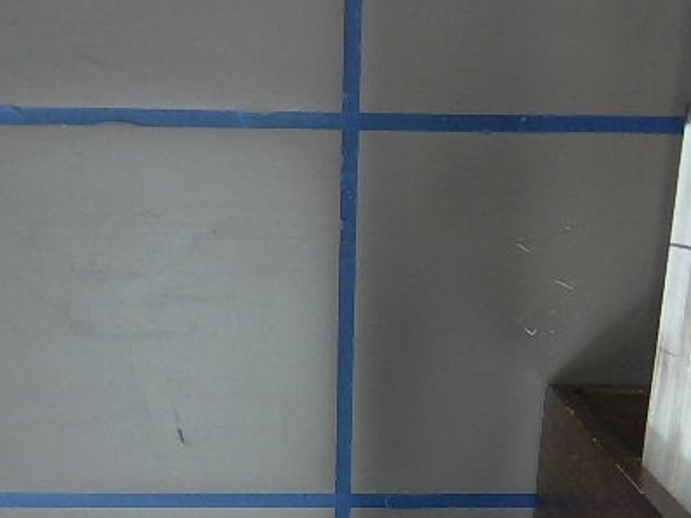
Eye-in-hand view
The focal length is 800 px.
depth at the point at (250, 145) (inches) = 18.5
camera range to the point at (669, 132) (inches) = 18.7
camera-to-point at (134, 388) distance (inches) = 19.3
lens-to-point at (459, 470) distance (inches) = 19.7
the point at (44, 16) camera distance (inches) = 18.0
distance camera to the point at (396, 146) (inches) = 18.6
the point at (275, 13) depth estimate (inches) = 18.0
the point at (396, 146) / the point at (250, 145) distance (inches) = 3.3
